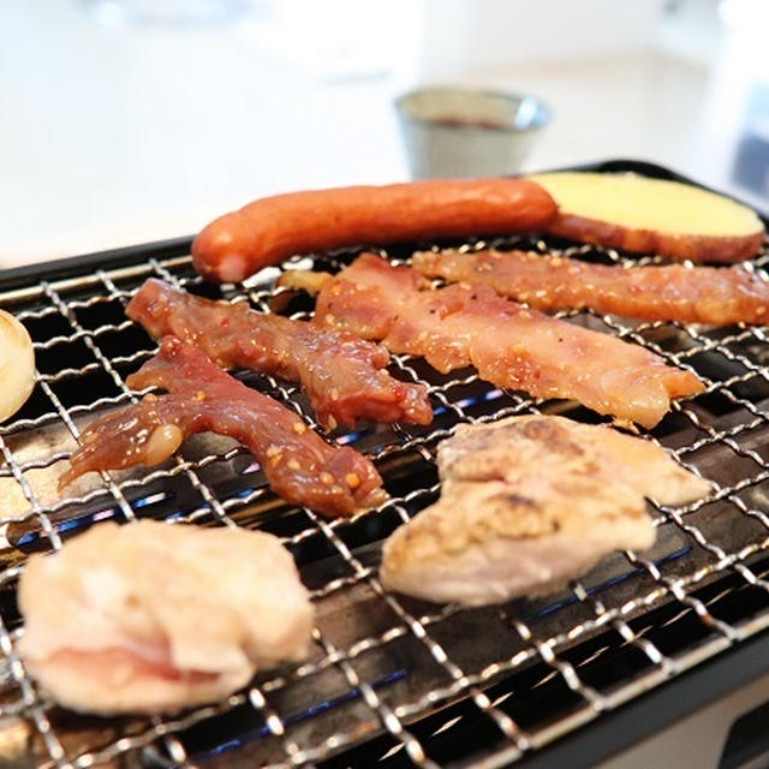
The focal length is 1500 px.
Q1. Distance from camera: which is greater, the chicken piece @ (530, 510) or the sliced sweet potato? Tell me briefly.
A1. The sliced sweet potato sits farther back.

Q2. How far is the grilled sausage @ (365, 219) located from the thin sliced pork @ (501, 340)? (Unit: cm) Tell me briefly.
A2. I get 6.2 centimeters.

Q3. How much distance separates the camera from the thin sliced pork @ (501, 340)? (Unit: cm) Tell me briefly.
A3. It's about 37.8 centimeters away.

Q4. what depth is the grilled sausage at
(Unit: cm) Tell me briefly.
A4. Close to 41.7 centimeters.

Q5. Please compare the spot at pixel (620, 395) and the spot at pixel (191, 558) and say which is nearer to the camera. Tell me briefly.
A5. That would be the spot at pixel (191, 558).

